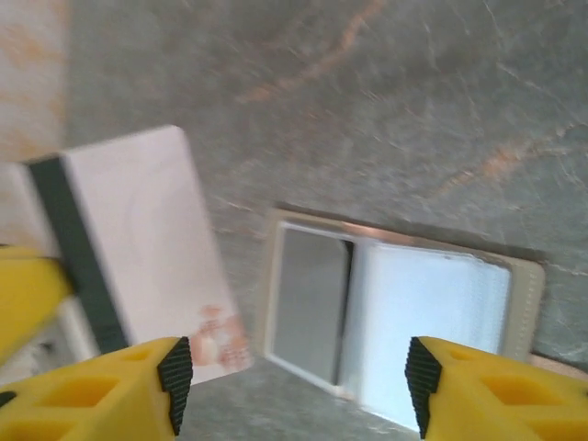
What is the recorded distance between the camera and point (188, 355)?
91mm

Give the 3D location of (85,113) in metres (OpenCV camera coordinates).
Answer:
(-0.264, -0.130, 0.445)

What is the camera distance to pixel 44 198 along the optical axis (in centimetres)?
11.0

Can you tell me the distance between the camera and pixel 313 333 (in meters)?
0.221

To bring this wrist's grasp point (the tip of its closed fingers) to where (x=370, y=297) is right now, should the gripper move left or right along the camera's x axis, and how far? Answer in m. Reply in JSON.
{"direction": "right", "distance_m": 0.039}

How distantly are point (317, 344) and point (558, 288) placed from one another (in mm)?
129

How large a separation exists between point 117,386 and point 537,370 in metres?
0.080

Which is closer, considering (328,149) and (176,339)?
(176,339)

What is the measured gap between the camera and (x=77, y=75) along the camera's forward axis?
1.501 ft

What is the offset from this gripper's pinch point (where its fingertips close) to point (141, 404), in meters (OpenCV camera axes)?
(-0.029, 0.000, -0.027)

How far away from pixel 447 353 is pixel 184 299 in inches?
3.15

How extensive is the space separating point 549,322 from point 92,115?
0.485 m

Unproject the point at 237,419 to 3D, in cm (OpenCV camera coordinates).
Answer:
(-4.7, 15.9, 28.1)

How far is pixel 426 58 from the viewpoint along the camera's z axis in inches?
7.16

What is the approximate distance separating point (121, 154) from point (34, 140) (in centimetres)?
53.0

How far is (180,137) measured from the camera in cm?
11.1

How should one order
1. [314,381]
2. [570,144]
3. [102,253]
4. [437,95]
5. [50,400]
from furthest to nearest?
1. [314,381]
2. [437,95]
3. [570,144]
4. [102,253]
5. [50,400]

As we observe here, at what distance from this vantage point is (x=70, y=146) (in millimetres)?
477

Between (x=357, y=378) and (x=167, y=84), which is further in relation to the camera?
(x=167, y=84)

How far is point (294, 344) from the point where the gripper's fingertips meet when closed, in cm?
14.6

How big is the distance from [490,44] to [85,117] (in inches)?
17.86

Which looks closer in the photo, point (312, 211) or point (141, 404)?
point (141, 404)

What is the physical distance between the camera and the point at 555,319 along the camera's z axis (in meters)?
0.151

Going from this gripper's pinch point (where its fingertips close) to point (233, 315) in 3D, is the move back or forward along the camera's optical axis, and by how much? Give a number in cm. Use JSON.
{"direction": "forward", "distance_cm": 2.6}

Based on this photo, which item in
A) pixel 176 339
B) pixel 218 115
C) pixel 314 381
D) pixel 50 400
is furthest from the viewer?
pixel 218 115

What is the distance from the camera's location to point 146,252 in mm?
114

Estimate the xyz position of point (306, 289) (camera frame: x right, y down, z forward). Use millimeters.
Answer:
(5, 45, 224)
